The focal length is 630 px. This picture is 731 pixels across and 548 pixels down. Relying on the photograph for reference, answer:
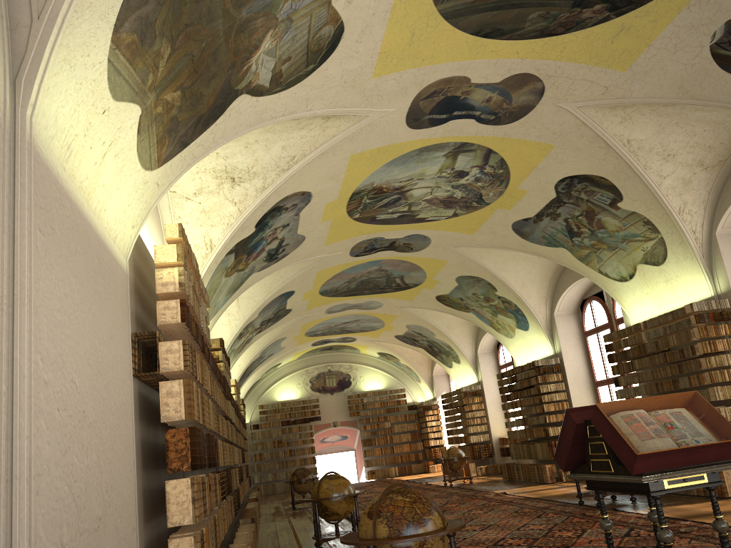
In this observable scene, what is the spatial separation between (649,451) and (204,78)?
19.6ft

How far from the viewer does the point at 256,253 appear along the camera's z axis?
46.2ft

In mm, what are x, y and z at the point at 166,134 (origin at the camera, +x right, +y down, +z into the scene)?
(-2140, -1639, 6814)

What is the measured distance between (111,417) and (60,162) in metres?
2.32

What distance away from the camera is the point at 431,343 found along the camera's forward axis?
3026cm

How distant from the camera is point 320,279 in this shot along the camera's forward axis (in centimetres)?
2054

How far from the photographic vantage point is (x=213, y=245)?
38.0 feet

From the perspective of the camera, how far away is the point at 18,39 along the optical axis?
415cm

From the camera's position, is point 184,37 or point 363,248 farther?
point 363,248

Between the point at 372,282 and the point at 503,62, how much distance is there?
1329 cm

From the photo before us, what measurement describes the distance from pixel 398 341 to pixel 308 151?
72.8 feet

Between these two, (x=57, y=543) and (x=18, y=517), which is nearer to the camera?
(x=18, y=517)

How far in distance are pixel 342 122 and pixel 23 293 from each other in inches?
300

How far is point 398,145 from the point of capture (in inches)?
487

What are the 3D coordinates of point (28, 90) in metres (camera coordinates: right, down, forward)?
(-2.19, -1.28, 4.11)

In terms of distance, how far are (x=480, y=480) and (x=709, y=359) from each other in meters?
13.7

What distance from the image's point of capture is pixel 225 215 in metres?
11.4

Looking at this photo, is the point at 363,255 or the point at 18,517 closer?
the point at 18,517

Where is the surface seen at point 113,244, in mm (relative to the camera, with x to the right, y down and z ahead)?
(-2567, -431, 6456)

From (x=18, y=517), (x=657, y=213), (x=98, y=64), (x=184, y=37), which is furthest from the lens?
(x=657, y=213)

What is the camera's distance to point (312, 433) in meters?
35.3

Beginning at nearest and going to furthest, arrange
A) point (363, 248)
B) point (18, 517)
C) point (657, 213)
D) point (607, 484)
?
point (18, 517)
point (607, 484)
point (657, 213)
point (363, 248)

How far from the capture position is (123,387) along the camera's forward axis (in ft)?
20.8
